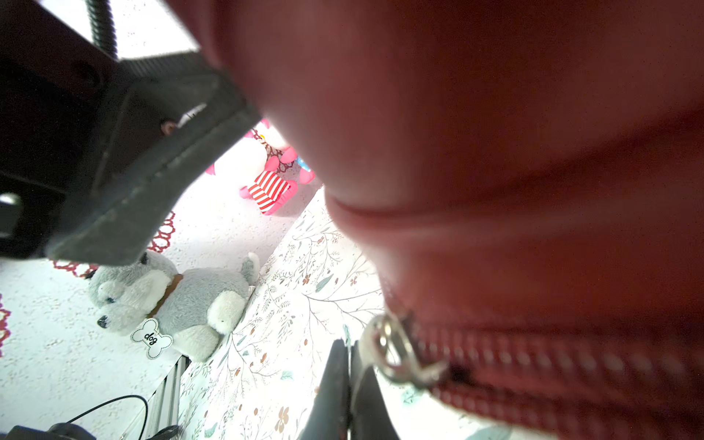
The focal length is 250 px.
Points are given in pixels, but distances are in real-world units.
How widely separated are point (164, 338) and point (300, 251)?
0.805 ft

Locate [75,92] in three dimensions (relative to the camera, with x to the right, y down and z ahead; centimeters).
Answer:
(-9.6, -4.0, 8.6)

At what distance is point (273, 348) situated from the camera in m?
0.314

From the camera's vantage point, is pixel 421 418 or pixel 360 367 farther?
pixel 421 418

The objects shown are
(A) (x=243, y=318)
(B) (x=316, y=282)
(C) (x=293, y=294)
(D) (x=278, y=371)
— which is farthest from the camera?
(A) (x=243, y=318)

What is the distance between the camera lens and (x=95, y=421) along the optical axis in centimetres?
47.3

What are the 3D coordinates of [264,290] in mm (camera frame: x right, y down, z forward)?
(-157, 130, 459)

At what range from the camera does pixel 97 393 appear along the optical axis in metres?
0.477

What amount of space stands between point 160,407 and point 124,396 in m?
0.125

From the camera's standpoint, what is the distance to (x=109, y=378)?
1.598 ft

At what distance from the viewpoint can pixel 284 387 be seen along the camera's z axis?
0.829 feet

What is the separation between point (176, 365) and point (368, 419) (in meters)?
0.665

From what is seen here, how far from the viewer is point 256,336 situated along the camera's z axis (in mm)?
368

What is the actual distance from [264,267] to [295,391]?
33.9 centimetres

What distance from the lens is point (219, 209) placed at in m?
0.585

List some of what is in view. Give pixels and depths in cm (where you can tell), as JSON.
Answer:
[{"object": "grey plush dog", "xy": [167, 297], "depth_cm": 40.5}, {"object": "red zipper track", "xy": [533, 365]}]

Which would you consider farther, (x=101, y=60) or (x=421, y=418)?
(x=421, y=418)

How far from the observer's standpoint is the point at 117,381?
49.3 cm
